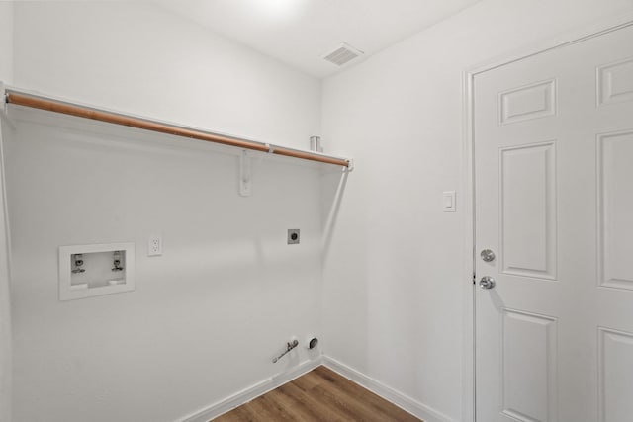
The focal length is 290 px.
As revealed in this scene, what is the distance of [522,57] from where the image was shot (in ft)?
4.63

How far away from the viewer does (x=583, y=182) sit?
126 cm

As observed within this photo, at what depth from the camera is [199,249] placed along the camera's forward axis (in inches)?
68.6

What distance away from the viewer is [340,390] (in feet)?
6.81

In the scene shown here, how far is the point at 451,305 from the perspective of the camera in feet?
5.46

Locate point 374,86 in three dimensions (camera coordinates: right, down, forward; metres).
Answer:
(0.41, -0.89, 2.07)

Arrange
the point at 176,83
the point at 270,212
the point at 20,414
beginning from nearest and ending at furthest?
the point at 20,414 < the point at 176,83 < the point at 270,212

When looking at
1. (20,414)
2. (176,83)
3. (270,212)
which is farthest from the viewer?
(270,212)

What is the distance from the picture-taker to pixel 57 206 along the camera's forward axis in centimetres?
130

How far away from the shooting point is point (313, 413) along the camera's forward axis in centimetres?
184

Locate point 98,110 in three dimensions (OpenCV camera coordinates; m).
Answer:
(-0.92, -0.43, 1.22)

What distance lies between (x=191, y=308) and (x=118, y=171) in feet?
2.82

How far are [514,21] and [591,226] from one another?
1.05 metres

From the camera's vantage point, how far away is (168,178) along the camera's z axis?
1.63m

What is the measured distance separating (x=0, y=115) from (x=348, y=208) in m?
1.87

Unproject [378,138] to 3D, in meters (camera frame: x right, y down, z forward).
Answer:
(0.44, -0.51, 2.04)

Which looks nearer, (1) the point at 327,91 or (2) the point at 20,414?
(2) the point at 20,414

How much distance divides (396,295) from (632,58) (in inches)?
62.7

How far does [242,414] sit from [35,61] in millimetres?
2168

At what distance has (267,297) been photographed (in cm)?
208

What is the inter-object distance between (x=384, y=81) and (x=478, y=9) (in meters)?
0.63

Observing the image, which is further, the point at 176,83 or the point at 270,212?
the point at 270,212
